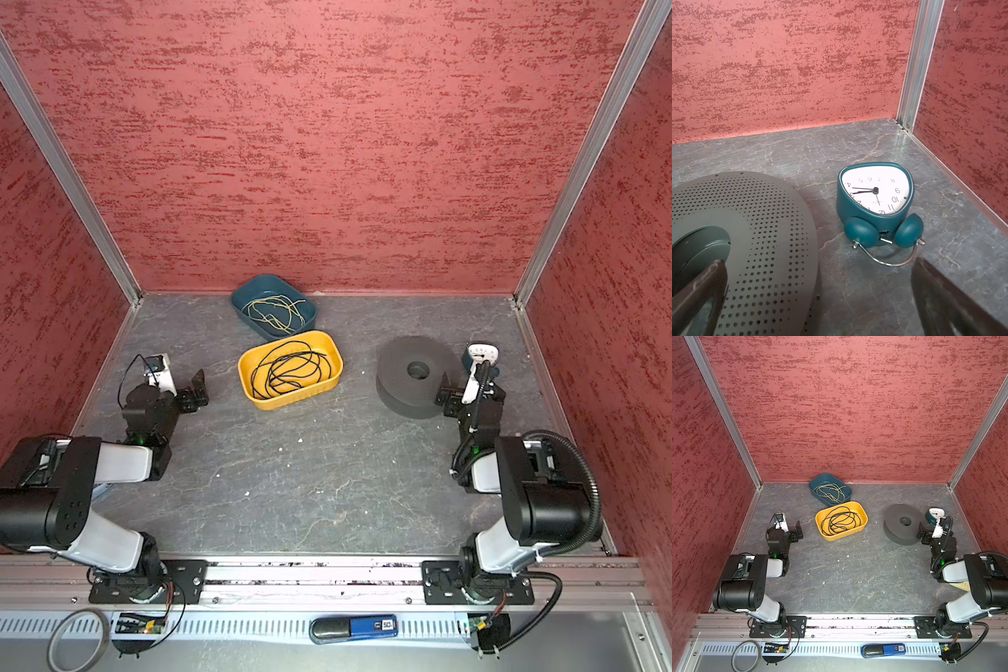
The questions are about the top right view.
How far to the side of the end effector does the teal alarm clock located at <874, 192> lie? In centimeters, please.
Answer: right by 6.8
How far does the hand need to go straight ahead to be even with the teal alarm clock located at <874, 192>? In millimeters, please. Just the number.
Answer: 114
